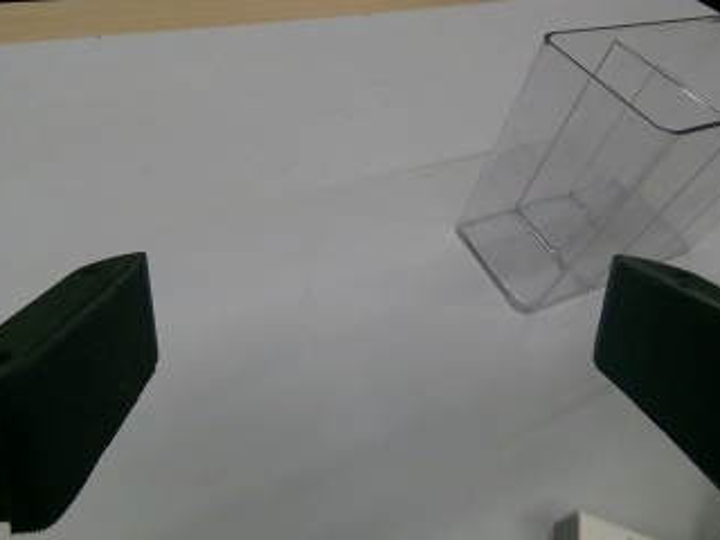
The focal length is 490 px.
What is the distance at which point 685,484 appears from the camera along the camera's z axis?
0.192 m

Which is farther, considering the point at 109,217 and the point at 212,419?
the point at 109,217

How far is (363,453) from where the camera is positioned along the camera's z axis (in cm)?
17.7

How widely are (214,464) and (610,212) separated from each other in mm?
165

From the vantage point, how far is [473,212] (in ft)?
0.788

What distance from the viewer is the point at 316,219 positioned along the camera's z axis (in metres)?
0.243

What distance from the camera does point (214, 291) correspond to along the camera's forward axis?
207 millimetres

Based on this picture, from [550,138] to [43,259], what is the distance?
212 mm

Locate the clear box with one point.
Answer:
(631, 169)

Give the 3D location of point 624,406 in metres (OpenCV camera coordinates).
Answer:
(0.112, 0.058, 0.209)

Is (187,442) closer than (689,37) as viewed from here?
Yes

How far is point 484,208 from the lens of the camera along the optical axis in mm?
233

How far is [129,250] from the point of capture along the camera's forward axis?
0.697 ft

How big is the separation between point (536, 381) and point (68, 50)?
0.325 metres

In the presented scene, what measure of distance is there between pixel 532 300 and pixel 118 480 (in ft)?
0.588

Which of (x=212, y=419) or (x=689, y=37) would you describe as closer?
(x=212, y=419)

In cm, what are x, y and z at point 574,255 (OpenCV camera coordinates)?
(8.5, -0.6, 19.6)

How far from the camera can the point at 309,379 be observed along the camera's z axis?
7.51 inches
